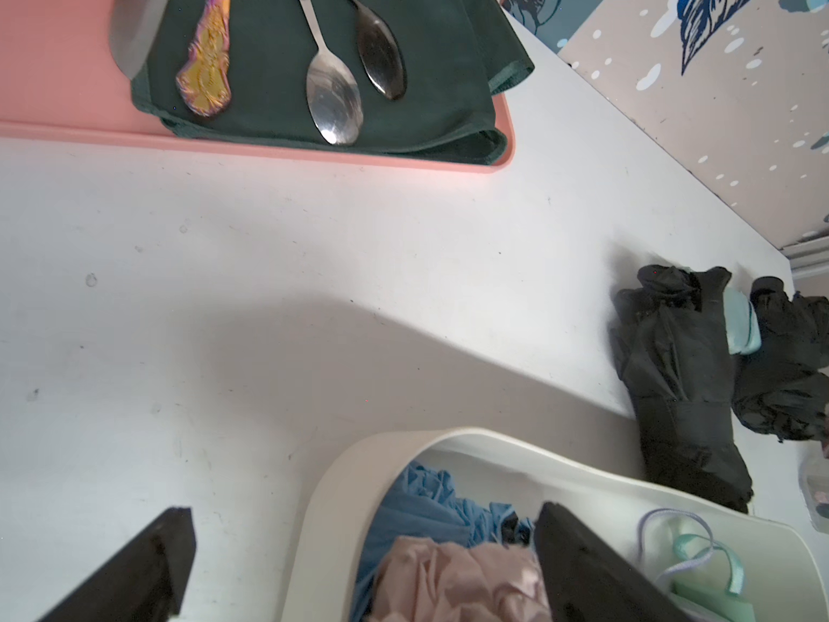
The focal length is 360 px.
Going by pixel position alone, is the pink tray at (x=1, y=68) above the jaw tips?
Yep.
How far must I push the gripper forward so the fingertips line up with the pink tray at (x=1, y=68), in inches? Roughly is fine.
5 in.
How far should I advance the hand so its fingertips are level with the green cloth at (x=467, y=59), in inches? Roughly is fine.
10 in.
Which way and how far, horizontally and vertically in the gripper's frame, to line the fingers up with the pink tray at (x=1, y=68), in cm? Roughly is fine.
Left 16 cm / up 11 cm.
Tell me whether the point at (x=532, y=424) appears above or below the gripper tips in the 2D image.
Above.
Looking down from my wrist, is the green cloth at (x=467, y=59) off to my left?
Nope.
